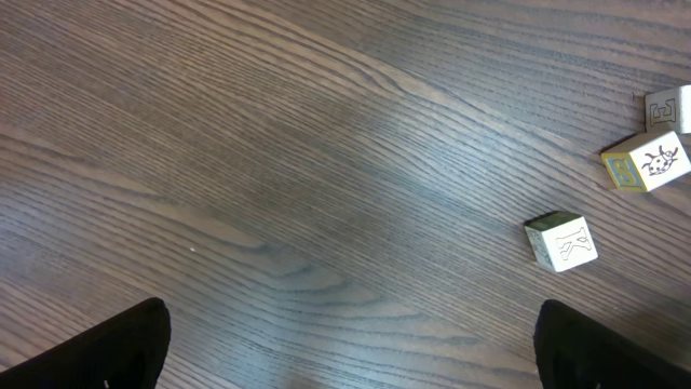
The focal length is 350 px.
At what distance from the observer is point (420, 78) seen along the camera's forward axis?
26.0 centimetres

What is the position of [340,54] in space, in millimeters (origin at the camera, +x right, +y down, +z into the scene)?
(-5, -105, 262)

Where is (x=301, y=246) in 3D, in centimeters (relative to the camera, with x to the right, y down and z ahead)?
(-3.5, 4.0, 27.5)

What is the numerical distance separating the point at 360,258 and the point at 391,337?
2.68 inches

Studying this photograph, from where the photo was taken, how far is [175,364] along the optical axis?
0.29m

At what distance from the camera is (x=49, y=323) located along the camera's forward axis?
0.960ft

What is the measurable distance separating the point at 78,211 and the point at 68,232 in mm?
20

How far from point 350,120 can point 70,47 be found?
0.23 m

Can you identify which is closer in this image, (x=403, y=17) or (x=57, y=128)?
(x=403, y=17)

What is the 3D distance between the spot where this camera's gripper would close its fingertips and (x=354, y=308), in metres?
0.19

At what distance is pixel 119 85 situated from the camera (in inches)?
10.76

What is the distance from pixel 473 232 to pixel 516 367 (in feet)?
0.37

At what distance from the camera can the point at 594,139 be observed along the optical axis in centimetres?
25.6

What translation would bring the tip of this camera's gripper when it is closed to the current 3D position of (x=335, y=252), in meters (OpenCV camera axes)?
(-0.008, 0.011, 0.178)

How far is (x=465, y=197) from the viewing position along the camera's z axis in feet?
0.87

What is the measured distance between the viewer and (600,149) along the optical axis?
25.6 cm

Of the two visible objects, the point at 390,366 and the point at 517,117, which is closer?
the point at 517,117

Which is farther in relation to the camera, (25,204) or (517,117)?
(25,204)

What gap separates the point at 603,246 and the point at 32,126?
456 mm

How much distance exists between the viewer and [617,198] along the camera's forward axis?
0.845 ft

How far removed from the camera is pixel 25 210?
0.29m

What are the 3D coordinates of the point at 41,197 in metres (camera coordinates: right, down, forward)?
(-0.250, 0.002, 0.284)

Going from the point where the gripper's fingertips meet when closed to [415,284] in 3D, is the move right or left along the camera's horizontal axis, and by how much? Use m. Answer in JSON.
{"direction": "right", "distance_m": 0.054}

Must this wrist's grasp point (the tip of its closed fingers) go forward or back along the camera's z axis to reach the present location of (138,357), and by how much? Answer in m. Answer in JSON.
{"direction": "back", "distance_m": 0.019}

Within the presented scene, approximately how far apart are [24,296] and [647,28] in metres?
0.53
